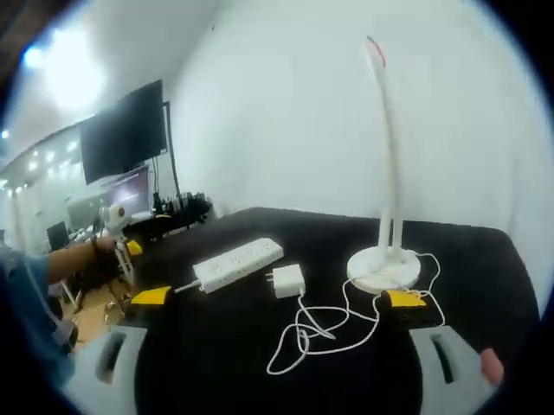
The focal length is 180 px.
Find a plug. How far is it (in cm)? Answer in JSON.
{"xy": [286, 281], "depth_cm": 28.9}
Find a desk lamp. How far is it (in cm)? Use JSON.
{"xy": [389, 157], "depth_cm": 24.1}
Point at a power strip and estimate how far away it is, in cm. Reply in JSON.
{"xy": [237, 263], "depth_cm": 37.2}
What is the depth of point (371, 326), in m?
0.183
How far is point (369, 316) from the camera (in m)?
0.202
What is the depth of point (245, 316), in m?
0.251
